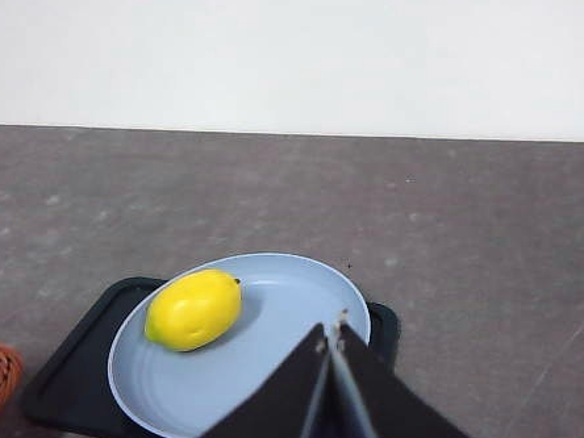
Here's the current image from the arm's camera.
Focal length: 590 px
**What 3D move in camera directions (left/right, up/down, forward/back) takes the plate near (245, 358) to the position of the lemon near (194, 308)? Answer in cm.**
3.7 cm left, 4.1 cm up and 1.5 cm back

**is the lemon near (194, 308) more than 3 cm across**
yep

